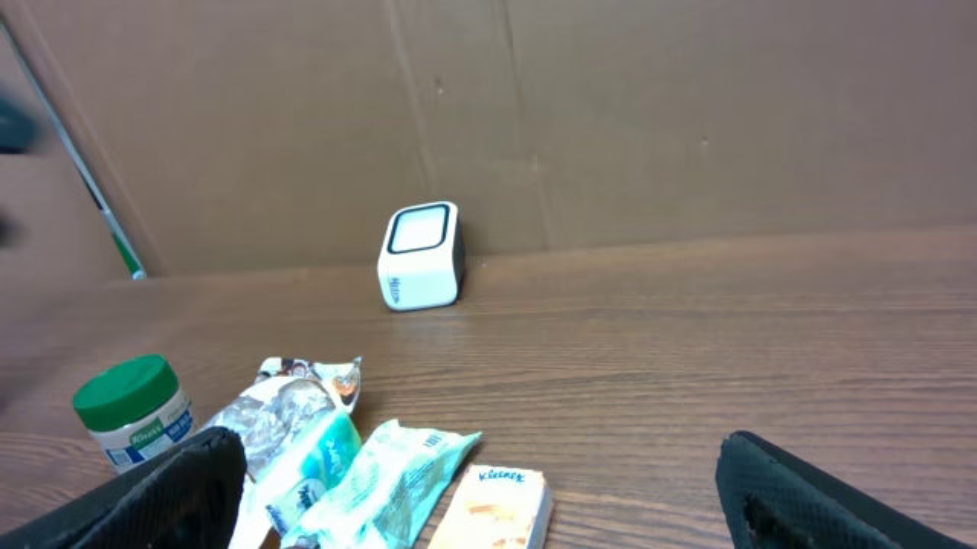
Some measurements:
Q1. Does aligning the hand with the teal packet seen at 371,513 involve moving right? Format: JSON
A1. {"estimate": false}

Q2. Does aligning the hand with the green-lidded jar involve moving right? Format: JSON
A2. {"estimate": false}

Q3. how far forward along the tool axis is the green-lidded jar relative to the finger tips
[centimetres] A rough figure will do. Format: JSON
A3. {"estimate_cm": 22}

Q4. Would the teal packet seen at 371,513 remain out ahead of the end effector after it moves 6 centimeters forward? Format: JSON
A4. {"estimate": true}

